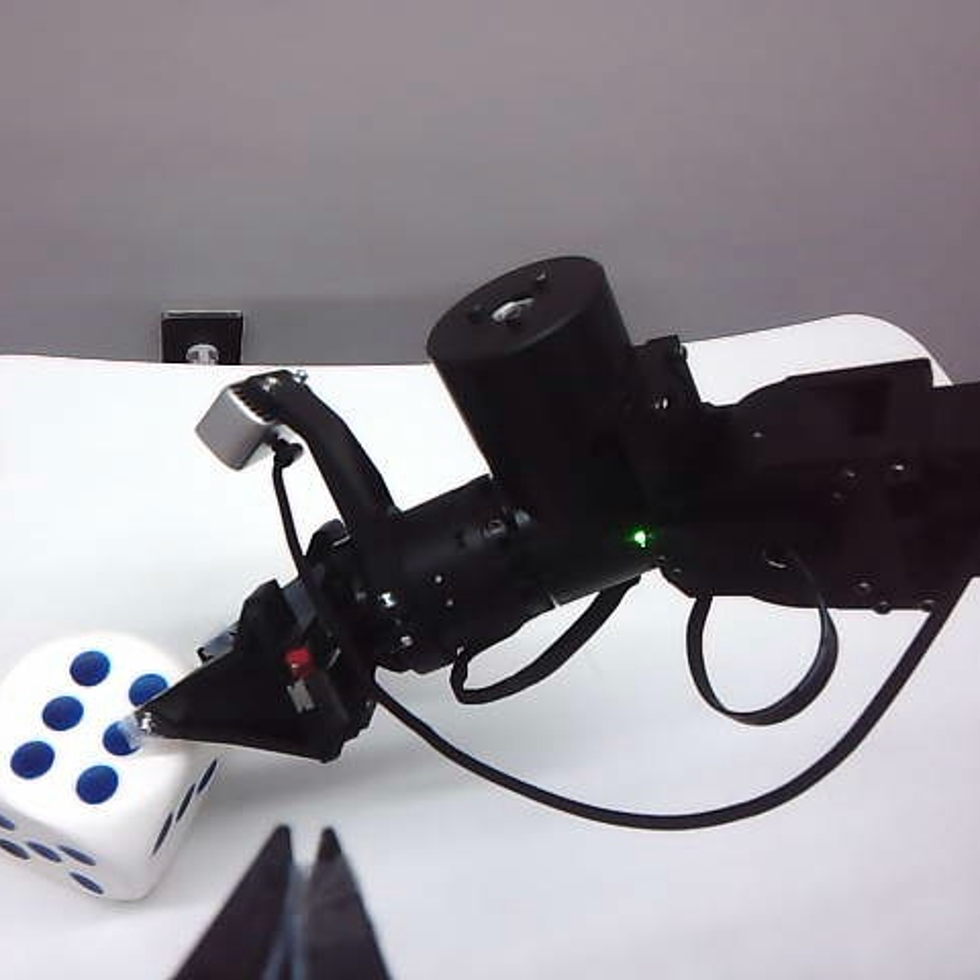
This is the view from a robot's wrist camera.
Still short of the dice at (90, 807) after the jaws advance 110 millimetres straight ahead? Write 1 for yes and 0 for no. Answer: 1
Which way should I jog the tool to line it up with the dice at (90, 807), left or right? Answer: left
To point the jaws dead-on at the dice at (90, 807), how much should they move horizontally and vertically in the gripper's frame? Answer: left by 100 millimetres and down by 182 millimetres
